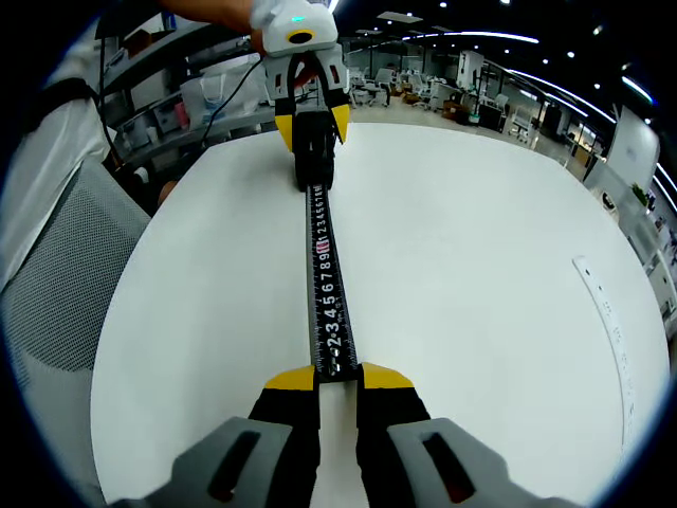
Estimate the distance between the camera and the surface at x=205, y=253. 19.4 cm
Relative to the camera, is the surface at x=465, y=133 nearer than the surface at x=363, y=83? yes
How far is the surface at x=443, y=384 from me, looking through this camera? 11.9 cm
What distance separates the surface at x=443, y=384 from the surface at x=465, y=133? 61.5 cm
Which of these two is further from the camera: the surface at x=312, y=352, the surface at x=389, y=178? the surface at x=389, y=178
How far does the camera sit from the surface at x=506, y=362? 12.3 cm
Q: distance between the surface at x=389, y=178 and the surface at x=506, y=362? 24.8 cm
